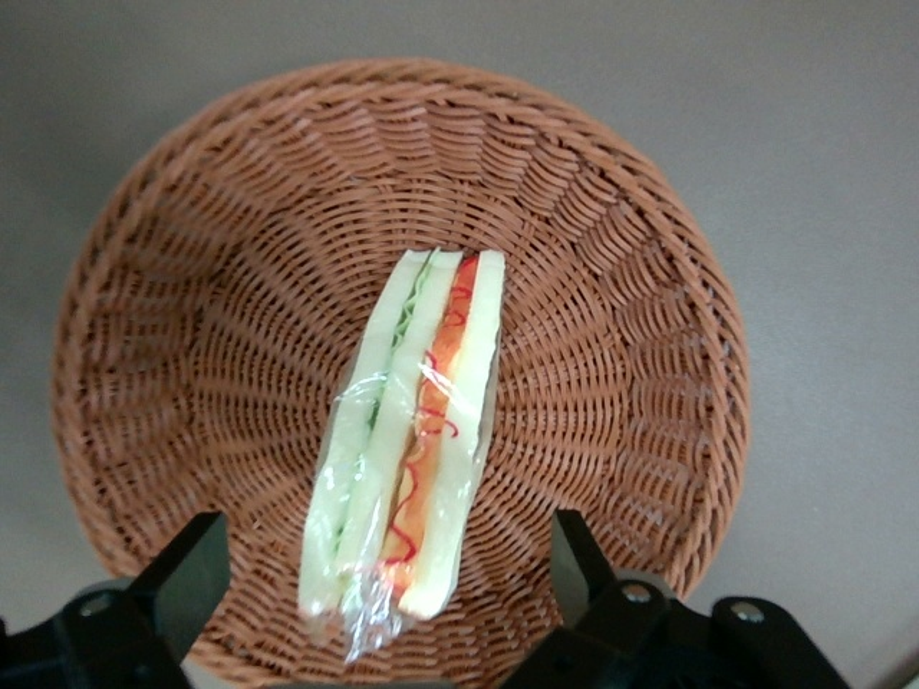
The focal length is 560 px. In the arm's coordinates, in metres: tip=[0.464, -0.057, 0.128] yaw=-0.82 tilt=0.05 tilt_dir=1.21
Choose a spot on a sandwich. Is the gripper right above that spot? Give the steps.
Sandwich: pixel (409, 447)
Spot straight below the gripper: (425, 517)
Error right in the image: about -0.006 m
Error up in the image: about 0.019 m
Image right, in the arm's axes = (cos(yaw), sin(yaw)) = (cos(-0.82), sin(-0.82)) = (0.682, -0.731)
Image up, in the arm's axes = (-sin(yaw), cos(yaw)) = (0.731, 0.682)
Move = error right * image right + error up * image up = -0.006 * (0.682, -0.731) + 0.019 * (0.731, 0.682) = (0.010, 0.017) m
Target = tip + move = (0.464, -0.057) + (0.010, 0.017) = (0.474, -0.040) m
Distance to move = sqrt(0.010^2 + 0.017^2) = 0.01972 m
Lined up (within 0.02 m)? 0.01972 < 0.02, so yes
